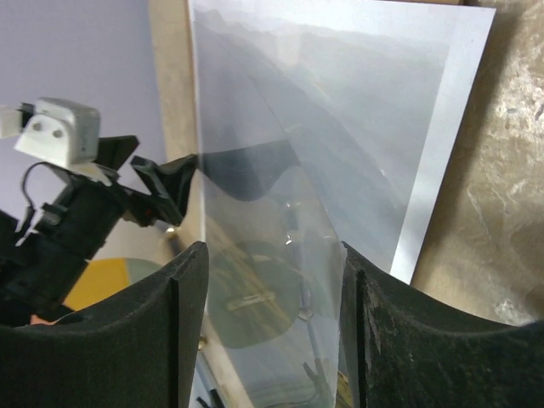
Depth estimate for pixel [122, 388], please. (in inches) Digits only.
2.6
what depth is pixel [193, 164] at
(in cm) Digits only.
40.2
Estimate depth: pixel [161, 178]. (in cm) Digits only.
33.7
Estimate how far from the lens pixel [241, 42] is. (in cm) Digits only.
26.4
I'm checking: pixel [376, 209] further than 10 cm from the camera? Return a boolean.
True
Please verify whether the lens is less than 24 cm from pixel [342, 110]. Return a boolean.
True
